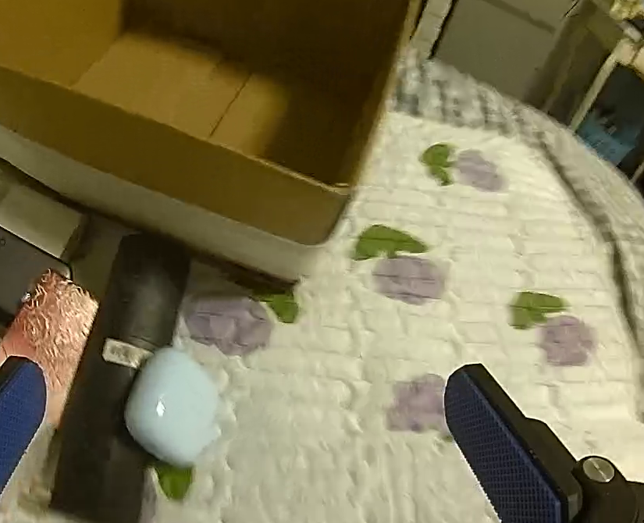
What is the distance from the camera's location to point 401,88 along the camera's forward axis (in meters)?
0.420

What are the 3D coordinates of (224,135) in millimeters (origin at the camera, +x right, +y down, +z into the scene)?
(-65, -85, 314)

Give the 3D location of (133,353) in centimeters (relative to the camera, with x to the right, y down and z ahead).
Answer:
(-8.6, 4.4, 20.9)

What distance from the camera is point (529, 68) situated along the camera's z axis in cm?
164.2

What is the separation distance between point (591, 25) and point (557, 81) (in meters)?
0.325

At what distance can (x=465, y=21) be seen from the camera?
1539mm

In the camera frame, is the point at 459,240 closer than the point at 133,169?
No

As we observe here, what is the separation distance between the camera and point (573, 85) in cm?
179.6

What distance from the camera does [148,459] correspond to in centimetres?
20.0

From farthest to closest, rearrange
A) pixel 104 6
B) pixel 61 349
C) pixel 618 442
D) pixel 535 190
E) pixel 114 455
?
pixel 535 190 > pixel 104 6 > pixel 618 442 > pixel 61 349 > pixel 114 455

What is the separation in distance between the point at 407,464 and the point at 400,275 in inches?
4.85

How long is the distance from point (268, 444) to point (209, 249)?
0.105 meters

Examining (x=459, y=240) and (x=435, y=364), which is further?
(x=459, y=240)

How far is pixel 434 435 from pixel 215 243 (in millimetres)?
150

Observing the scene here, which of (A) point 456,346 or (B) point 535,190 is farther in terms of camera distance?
(B) point 535,190

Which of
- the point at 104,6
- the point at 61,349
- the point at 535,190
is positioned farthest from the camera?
the point at 535,190

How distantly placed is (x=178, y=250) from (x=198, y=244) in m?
0.013

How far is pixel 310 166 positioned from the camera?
318mm

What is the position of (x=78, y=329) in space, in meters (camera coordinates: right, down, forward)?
(-0.119, 0.036, 0.215)

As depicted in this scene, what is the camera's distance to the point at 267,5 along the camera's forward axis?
310mm

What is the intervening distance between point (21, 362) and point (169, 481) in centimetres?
13.4

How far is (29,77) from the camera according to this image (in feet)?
0.557

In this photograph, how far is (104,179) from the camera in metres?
0.216
